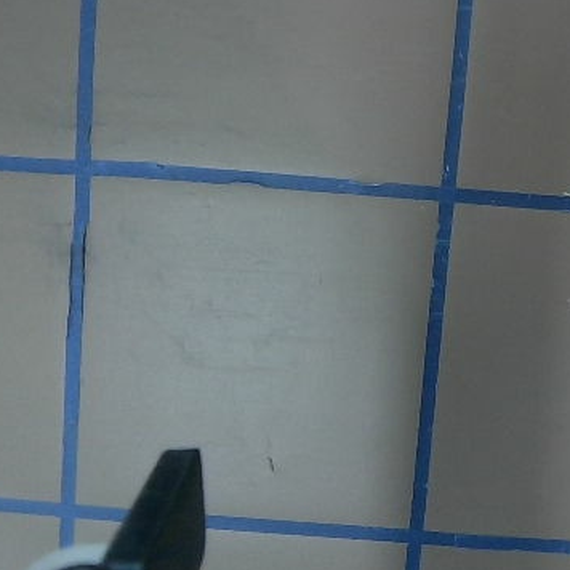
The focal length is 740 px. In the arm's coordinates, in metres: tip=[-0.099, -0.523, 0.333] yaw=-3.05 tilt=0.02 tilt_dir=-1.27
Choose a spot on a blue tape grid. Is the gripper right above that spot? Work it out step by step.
Blue tape grid: at (292, 527)
Going straight down, the gripper lands at: (387, 242)
Offset right in the picture ≈ -0.067 m
Offset up in the picture ≈ -0.199 m
Picture right, in the arm's axes = (cos(yaw), sin(yaw)) = (cos(-3.05), sin(-3.05)) = (-0.996, -0.091)
Picture up, in the arm's axes = (-sin(yaw), cos(yaw)) = (0.091, -0.996)
Move = offset right × picture right + offset up × picture up = -0.067 × (-0.996, -0.091) + (-0.199) × (0.091, -0.996) = (0.049, 0.204) m
Target = tip + move = (-0.099, -0.523) + (0.049, 0.204) = (-0.050, -0.319) m
Distance to move = √(0.049² + 0.204²) = 0.210 m
Lined up (within 0.02 m)? 0.210 ≥ 0.02, so no
